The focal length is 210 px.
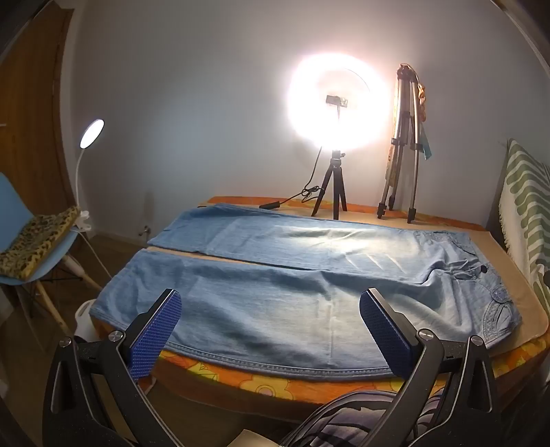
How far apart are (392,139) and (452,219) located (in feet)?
1.385

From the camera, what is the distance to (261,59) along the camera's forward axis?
0.512 m

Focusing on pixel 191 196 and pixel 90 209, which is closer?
pixel 191 196

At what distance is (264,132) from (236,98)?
15.2cm

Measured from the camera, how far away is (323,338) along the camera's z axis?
0.856ft

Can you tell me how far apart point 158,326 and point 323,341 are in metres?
0.239

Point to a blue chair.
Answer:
[10,205]

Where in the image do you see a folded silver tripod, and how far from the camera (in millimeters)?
(400, 154), 521 millimeters

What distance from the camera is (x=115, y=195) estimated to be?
94.9 cm

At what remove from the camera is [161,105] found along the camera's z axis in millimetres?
652

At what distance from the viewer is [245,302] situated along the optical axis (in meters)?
0.327

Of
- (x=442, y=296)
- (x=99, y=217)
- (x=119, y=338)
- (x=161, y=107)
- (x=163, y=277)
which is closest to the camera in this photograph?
(x=119, y=338)

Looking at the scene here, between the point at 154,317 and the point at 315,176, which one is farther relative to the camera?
the point at 315,176

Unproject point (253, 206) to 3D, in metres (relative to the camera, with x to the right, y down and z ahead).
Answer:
(-0.057, -0.073, 0.677)

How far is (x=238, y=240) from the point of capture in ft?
1.613

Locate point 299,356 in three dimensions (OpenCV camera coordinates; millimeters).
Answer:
(37, 165, 238)

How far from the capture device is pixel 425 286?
286 millimetres

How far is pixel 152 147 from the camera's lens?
0.755m

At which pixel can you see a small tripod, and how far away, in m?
(336, 192), 0.559 m

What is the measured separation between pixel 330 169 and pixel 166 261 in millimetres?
466
